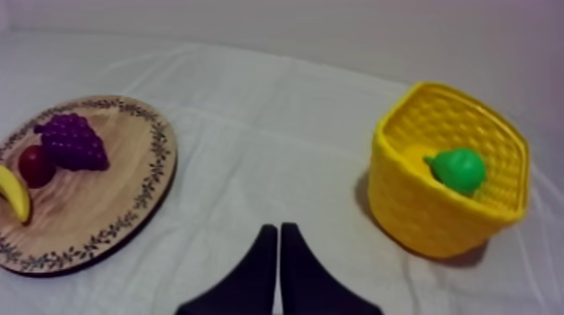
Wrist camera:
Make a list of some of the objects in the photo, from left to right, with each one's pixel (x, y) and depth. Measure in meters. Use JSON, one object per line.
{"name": "red toy fruit", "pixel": [35, 166], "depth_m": 0.300}
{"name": "purple toy grapes", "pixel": [70, 141], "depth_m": 0.323}
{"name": "round wooden board", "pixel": [78, 218], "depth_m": 0.291}
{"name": "yellow basket", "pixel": [428, 218], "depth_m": 0.279}
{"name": "green toy pear", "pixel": [462, 171], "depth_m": 0.349}

